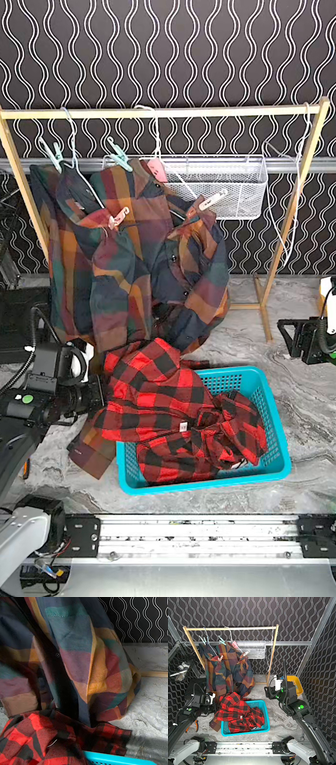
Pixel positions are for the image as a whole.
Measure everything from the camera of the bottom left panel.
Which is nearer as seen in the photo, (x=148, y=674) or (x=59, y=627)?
(x=59, y=627)

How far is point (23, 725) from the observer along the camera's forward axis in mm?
392

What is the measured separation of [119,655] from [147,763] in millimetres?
203

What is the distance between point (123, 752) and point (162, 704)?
171 millimetres

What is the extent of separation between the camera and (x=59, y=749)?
35.2 cm

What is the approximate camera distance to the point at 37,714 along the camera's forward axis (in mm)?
383

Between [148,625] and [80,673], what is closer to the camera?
[80,673]

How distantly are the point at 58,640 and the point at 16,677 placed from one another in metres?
0.223

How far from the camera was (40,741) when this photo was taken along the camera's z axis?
357 mm

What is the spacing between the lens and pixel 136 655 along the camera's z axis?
0.602 m

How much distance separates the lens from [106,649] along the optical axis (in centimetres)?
27.6

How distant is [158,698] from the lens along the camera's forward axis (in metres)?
0.461

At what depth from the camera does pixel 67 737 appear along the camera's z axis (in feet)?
1.229

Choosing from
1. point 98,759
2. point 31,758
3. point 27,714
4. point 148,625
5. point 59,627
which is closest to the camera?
point 59,627

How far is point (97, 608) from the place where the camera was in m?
0.305

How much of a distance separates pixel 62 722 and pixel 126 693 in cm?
16.9

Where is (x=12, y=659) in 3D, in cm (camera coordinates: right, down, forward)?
(-14.8, -4.4, 42.3)

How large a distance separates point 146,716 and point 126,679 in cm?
20.1

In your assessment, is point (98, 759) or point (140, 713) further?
point (140, 713)

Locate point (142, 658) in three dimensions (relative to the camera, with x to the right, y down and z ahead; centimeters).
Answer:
(21.7, -8.0, 57.8)

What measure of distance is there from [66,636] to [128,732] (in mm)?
323

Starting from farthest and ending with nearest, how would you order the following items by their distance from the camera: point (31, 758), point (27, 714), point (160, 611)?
1. point (160, 611)
2. point (27, 714)
3. point (31, 758)

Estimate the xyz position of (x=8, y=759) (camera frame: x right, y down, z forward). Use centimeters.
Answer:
(-15.3, 15.9, 41.6)
